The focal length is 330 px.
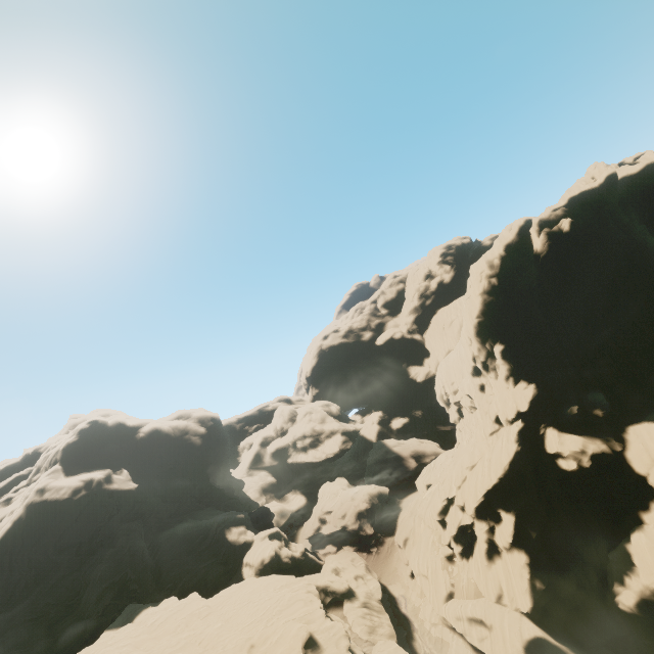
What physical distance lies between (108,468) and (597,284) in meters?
77.4

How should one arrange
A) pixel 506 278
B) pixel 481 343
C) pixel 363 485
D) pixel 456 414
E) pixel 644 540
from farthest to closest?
1. pixel 363 485
2. pixel 456 414
3. pixel 481 343
4. pixel 506 278
5. pixel 644 540

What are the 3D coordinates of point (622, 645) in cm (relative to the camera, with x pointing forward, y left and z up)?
(2769, -2505, -2695)

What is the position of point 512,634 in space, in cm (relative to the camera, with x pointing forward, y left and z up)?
(3067, -1740, -2880)

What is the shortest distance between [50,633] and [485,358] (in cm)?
6213

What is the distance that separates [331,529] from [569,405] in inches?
1877

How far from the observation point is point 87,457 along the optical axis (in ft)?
192

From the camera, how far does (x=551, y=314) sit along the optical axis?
38125 mm

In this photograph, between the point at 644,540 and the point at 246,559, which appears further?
the point at 246,559

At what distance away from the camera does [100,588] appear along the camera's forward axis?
4169 cm

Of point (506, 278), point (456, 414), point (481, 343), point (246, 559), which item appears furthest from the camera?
point (456, 414)

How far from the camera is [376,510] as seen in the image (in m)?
65.5

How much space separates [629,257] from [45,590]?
8096 cm

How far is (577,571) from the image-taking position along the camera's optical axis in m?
29.4

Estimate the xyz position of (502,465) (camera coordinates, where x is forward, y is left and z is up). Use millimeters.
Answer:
(34781, -18641, -14728)

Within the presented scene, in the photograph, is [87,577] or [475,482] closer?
[475,482]

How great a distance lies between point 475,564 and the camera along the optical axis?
3762cm

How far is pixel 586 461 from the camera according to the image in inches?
1236

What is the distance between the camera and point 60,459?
5628 cm

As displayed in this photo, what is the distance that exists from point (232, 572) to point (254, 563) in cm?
533

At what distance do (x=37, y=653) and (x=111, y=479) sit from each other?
21176mm

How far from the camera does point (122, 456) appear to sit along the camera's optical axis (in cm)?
6194
